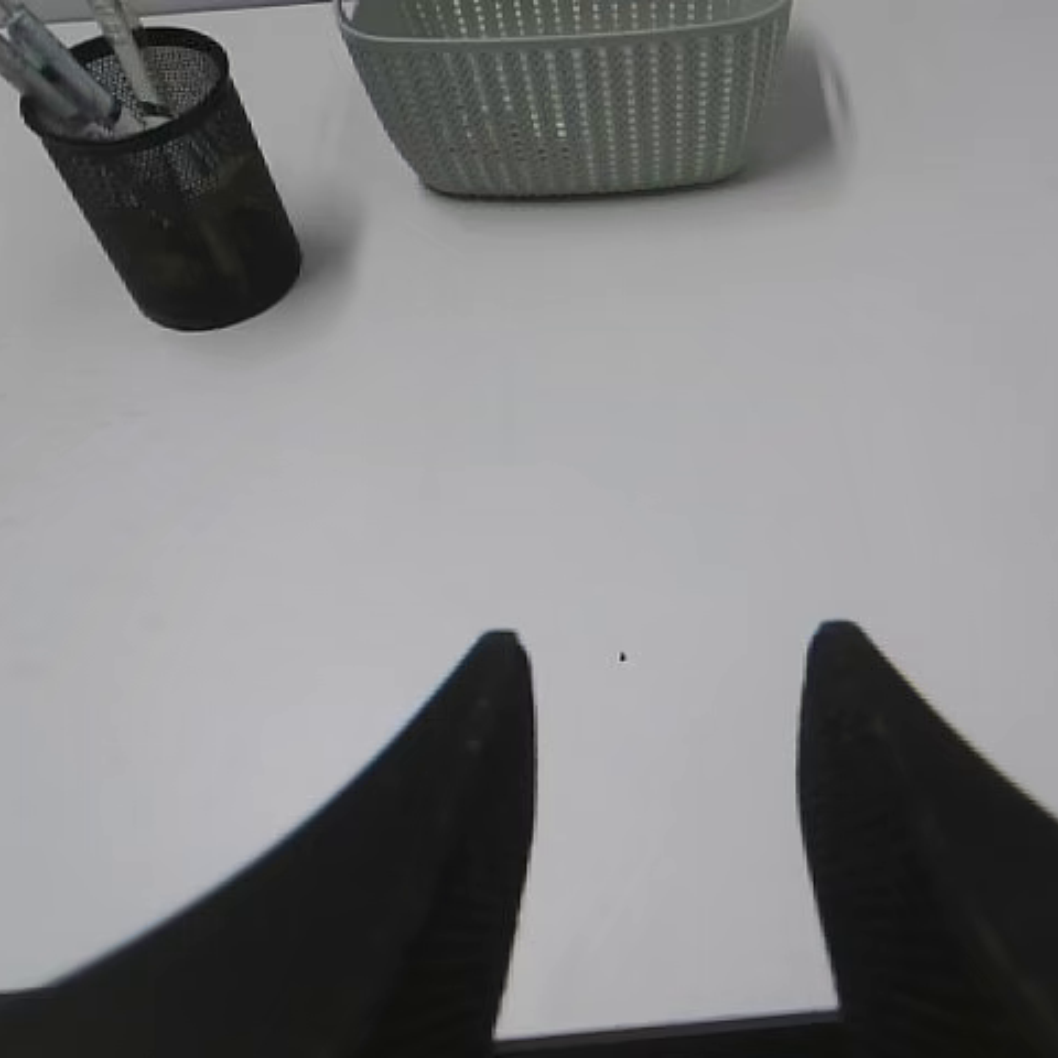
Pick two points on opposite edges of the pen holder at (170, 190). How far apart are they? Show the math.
Real span ≈ 7.7 cm
Edge pixels: (81, 214), (245, 115)
Span in pixels = √((245 − 81)² + (214 − 115)²) = 192 px
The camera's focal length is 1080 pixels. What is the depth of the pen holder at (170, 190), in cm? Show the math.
Depth = focal length × real span ÷ span in pixels = 1080 × 7.7 ÷ 192 = 43.3 cm
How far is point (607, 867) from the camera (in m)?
0.324
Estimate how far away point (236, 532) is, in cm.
40.6
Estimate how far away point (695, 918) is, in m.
0.314
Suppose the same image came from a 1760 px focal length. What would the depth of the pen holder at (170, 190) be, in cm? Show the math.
Depth = focal length × real span ÷ span in pixels = 1760 × 7.7 ÷ 192 = 70.6 cm
